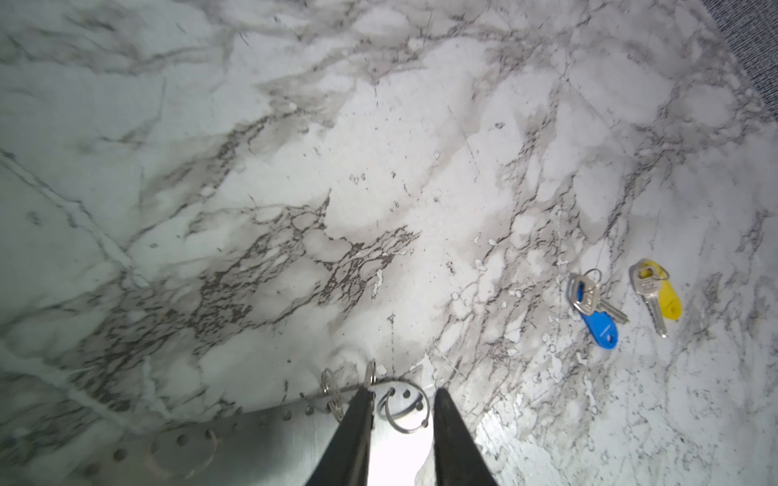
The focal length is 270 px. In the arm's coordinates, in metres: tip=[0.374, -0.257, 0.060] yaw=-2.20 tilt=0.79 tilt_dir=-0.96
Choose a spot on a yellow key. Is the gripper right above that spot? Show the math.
Yellow key: at (668, 297)
Going straight down, the gripper lands at: (367, 382)
Offset right in the picture: about 0.248 m
Offset up in the picture: about 0.047 m
Picture right, in the arm's axes = (cos(yaw), sin(yaw)) = (cos(-2.20), sin(-2.20)) = (-0.589, -0.808)
Picture up, in the arm's axes = (-sin(yaw), cos(yaw)) = (0.808, -0.589)
Move = offset right * picture right + offset up * picture up = 0.248 * (-0.589, -0.808) + 0.047 * (0.808, -0.589) = (-0.108, -0.228) m
Target = tip + move = (0.374, -0.257) + (-0.108, -0.228) = (0.266, -0.485) m
Distance to move = sqrt((-0.108)^2 + (-0.228)^2) = 0.252 m
Lined up (within 0.02 m)? 0.252 >= 0.02, so no
